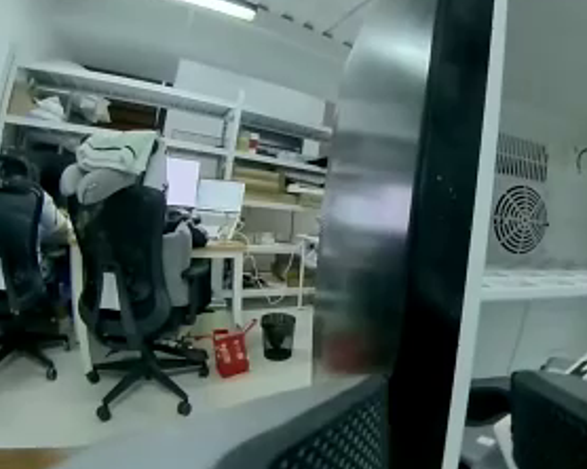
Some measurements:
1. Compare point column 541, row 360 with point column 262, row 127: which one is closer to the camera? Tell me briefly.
Point column 541, row 360, it seems.
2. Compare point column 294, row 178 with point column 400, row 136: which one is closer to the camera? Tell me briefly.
Point column 400, row 136, it seems.
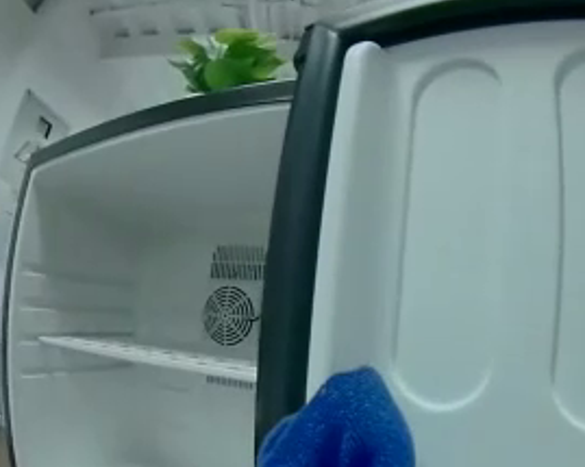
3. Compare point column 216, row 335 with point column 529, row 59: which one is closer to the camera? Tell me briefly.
Point column 529, row 59, it seems.
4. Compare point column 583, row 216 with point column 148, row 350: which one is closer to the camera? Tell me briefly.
Point column 583, row 216, it seems.
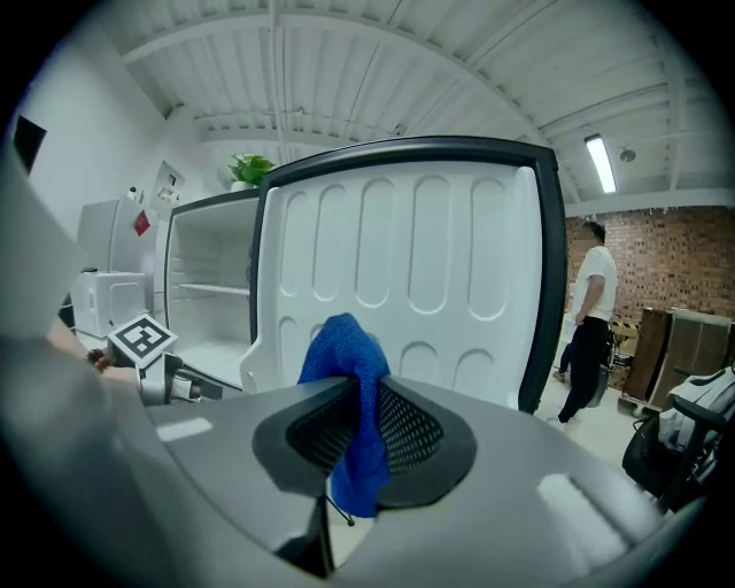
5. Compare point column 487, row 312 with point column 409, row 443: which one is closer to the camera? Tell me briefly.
Point column 409, row 443, it seems.
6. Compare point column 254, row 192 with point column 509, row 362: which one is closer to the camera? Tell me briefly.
Point column 509, row 362, it seems.
